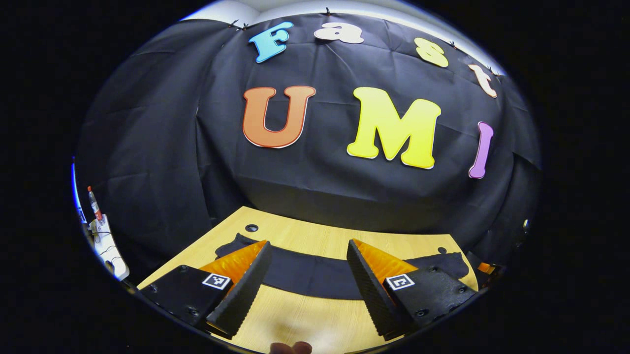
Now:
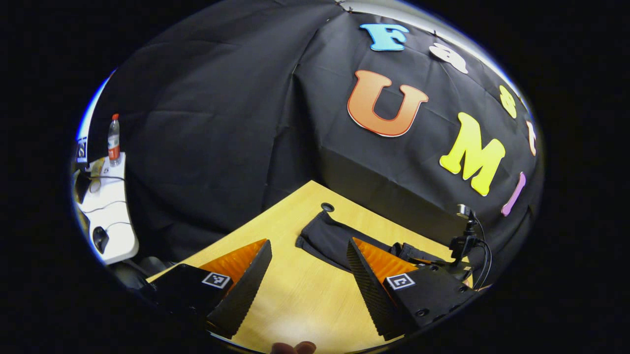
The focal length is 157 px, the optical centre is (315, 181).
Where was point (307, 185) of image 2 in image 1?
[237, 211]
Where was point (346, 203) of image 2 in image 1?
[273, 220]
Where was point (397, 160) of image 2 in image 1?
[301, 166]
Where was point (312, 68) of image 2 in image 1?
[209, 106]
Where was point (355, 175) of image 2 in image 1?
[270, 192]
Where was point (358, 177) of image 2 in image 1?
[274, 193]
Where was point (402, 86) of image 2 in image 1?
[287, 90]
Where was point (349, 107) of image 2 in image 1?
[244, 132]
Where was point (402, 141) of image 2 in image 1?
[300, 146]
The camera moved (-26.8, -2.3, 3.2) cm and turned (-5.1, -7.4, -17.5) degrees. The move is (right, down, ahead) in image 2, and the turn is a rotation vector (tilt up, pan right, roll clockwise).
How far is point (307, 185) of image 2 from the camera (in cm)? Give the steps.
Match in image 1: (237, 211)
Lens distortion: too large to triangulate
Depth by eye: about 69.2 cm
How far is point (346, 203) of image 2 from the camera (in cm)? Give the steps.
Match in image 1: (273, 220)
Lens distortion: too large to triangulate
Depth by eye: about 66.3 cm
